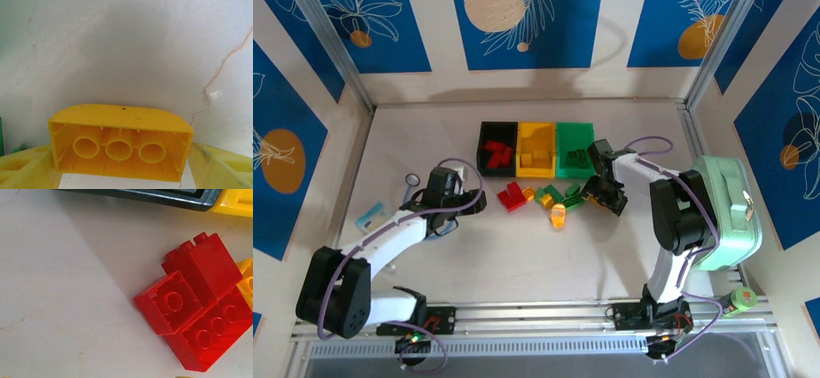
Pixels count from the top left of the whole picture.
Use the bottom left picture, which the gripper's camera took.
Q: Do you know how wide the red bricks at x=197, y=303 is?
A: My estimate is 73 mm.
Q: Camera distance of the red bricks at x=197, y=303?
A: Around 178 mm.
